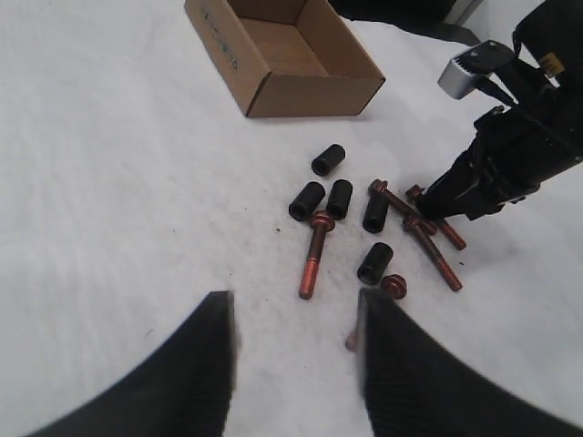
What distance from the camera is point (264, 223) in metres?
0.323

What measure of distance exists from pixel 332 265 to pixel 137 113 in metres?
0.182

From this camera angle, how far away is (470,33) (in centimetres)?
78.8

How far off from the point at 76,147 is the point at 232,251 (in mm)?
120

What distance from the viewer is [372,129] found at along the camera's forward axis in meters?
0.464

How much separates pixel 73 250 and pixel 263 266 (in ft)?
0.375

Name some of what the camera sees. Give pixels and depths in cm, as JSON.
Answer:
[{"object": "box", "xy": [314, 96], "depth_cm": 41.0}]

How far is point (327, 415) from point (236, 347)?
2.56 inches

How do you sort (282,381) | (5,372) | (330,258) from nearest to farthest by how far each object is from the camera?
1. (5,372)
2. (282,381)
3. (330,258)

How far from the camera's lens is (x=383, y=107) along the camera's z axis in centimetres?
50.2

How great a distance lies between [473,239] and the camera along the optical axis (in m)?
0.429

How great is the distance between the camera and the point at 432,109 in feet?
1.817

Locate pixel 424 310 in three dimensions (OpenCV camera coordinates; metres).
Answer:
(0.101, 0.085, 0.344)

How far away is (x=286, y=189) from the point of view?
0.355 metres

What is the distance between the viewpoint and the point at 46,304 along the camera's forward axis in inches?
8.90

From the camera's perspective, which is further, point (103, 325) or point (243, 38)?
point (243, 38)

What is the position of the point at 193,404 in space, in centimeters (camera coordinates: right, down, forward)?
(-1.7, 3.5, 7.7)

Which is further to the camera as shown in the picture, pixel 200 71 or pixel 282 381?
pixel 200 71
